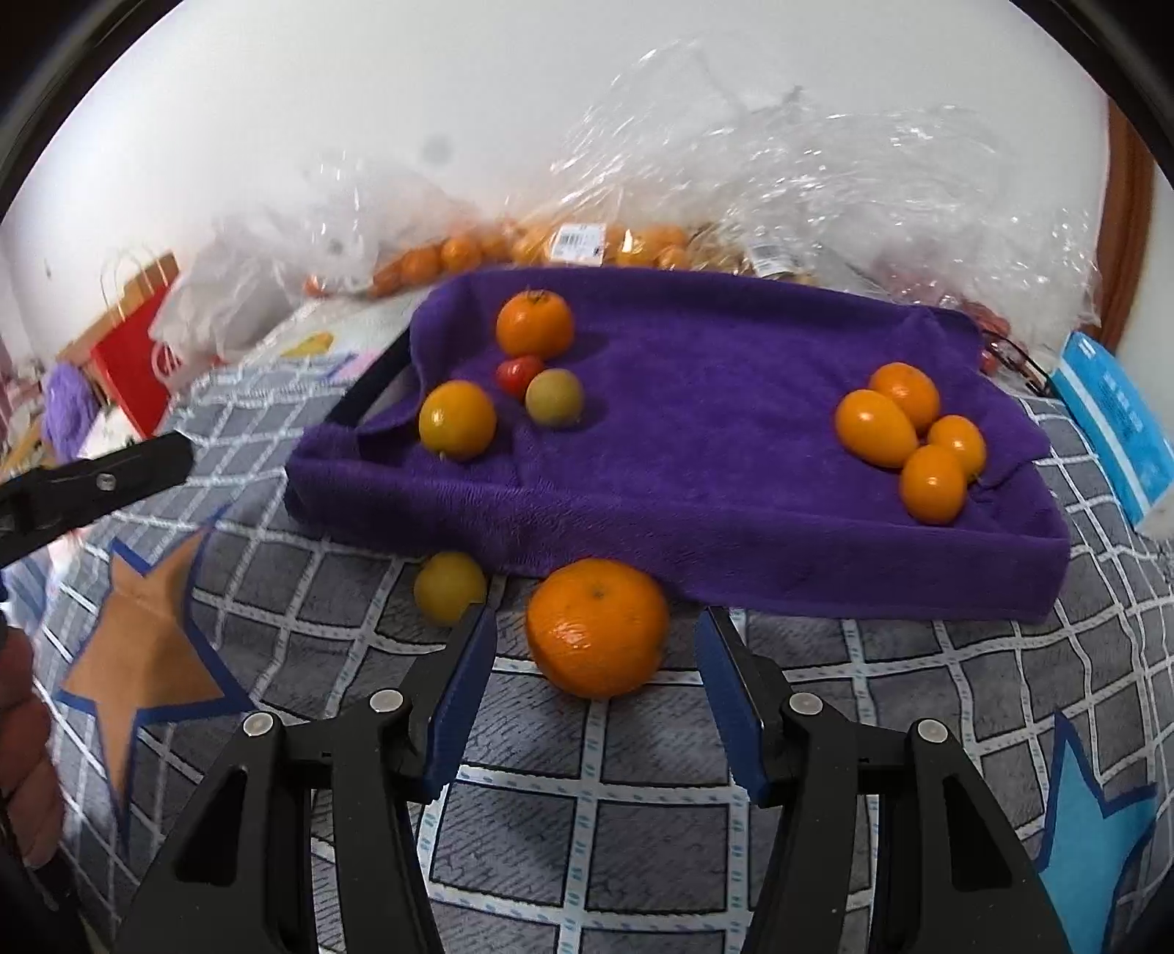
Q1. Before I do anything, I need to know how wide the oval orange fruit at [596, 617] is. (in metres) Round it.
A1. Somewhere near 0.04m.

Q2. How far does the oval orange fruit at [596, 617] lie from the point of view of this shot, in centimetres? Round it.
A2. Roughly 11cm.

